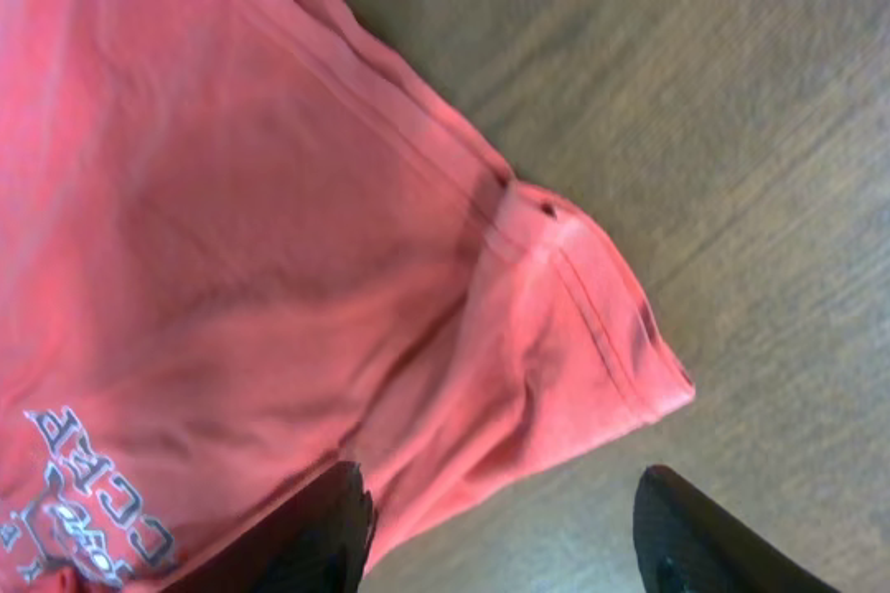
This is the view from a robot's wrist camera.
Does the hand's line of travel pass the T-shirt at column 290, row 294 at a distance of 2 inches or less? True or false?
False
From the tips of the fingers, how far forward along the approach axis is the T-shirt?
5.9 inches.
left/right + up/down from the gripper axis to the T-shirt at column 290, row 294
Left 3.8 inches; down 1.2 inches.
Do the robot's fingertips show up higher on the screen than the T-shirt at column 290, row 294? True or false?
False.
